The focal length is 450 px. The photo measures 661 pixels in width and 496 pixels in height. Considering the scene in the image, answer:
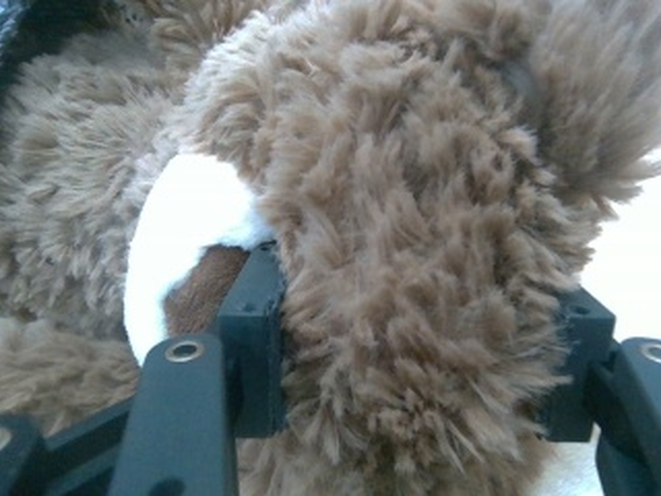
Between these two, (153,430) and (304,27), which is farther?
(304,27)

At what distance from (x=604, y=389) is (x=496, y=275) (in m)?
0.03

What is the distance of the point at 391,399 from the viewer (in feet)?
0.24

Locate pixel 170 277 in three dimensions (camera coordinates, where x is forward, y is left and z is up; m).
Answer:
(0.098, 0.034, -0.006)

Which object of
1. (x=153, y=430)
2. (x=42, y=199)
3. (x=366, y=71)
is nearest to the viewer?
(x=153, y=430)

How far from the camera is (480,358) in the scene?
0.07 m

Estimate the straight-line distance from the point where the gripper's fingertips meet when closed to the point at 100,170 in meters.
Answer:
0.10

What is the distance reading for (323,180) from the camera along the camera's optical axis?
0.08m

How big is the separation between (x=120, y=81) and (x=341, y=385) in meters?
0.13

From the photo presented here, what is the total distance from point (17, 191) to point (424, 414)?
0.510ft

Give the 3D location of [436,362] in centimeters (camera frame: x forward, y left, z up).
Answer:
(7.3, -1.8, -1.9)

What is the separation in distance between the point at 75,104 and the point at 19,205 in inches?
1.54

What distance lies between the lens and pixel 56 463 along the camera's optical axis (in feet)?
0.21

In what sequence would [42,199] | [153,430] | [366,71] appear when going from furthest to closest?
1. [42,199]
2. [366,71]
3. [153,430]

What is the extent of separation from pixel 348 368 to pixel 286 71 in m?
0.06

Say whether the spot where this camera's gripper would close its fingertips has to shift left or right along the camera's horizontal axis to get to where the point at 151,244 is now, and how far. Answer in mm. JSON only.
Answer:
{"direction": "left", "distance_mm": 54}

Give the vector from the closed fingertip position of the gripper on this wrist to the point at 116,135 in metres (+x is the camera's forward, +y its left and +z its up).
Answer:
(0.040, 0.086, 0.044)

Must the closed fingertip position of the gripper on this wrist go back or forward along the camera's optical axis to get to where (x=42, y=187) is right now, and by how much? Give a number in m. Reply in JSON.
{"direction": "forward", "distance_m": 0.043}

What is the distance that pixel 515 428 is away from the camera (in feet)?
0.24

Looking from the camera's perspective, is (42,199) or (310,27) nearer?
(310,27)

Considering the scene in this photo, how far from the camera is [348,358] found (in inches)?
2.99

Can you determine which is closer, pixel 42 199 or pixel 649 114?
pixel 649 114

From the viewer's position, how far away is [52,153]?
0.508 ft

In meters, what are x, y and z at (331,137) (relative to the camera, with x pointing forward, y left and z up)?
(0.078, 0.000, 0.019)

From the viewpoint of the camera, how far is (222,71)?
9.4cm

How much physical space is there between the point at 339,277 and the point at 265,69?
4.3 cm

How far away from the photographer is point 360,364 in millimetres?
75
